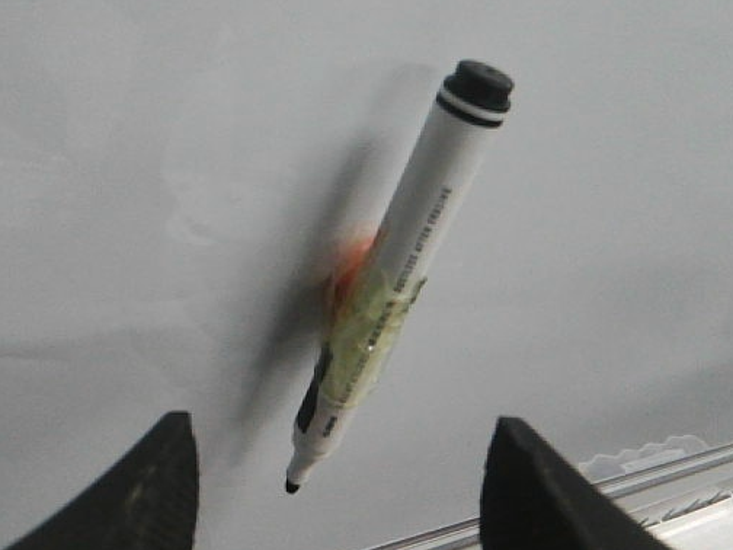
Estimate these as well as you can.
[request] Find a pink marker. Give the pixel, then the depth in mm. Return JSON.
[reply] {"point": null, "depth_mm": null}
